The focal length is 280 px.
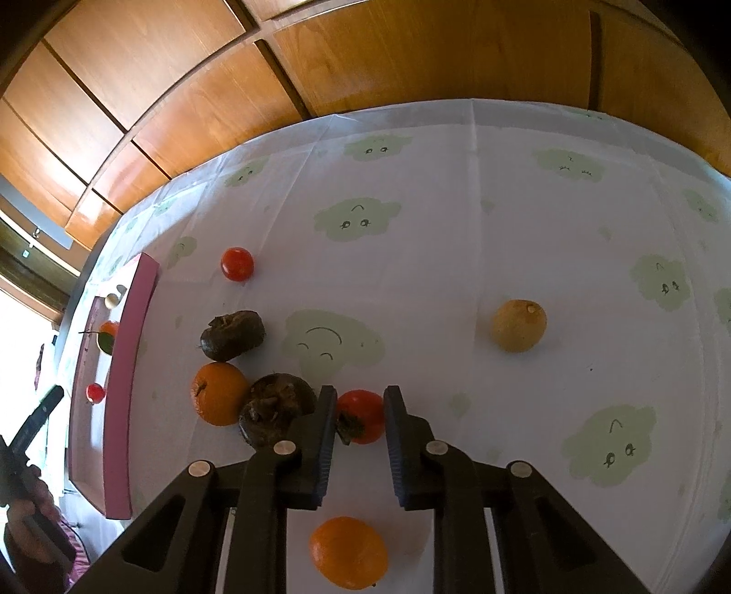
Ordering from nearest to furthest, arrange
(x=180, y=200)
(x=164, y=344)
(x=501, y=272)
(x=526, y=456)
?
(x=526, y=456), (x=501, y=272), (x=164, y=344), (x=180, y=200)

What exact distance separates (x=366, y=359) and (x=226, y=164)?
35.8cm

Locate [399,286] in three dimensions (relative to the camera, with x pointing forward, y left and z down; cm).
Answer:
(16.3, -2.3, -2.0)

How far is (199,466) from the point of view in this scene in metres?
0.064

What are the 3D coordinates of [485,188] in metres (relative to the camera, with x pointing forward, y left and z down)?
(0.171, -0.090, -0.094)

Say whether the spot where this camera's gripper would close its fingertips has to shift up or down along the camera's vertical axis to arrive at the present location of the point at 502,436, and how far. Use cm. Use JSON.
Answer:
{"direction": "down", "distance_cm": 1.9}

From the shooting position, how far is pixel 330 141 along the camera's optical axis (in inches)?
10.00

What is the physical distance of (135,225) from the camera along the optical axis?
0.417 m

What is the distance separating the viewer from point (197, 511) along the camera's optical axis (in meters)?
0.048

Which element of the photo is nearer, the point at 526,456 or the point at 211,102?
the point at 526,456

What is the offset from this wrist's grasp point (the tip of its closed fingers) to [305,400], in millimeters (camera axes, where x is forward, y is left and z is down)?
(6, 28, 4)

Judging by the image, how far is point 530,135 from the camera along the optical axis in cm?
17.8

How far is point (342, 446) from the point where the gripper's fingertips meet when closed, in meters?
0.032

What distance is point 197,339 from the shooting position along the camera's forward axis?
20.0cm

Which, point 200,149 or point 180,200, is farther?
point 200,149

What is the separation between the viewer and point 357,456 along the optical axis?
13.1cm

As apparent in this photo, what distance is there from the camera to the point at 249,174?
0.281 m

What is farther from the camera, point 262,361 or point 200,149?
point 200,149

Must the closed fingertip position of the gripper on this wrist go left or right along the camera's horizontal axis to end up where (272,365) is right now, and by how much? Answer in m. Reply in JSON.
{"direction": "left", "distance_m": 0.056}

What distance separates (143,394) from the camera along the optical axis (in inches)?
7.87

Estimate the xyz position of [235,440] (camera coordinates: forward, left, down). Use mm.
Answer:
(155, 79, 77)

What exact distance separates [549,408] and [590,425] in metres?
0.028

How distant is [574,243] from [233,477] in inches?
8.19

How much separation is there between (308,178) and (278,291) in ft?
0.397

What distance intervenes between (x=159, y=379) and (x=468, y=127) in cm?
36.1

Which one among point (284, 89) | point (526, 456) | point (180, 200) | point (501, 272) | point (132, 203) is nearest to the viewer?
point (526, 456)
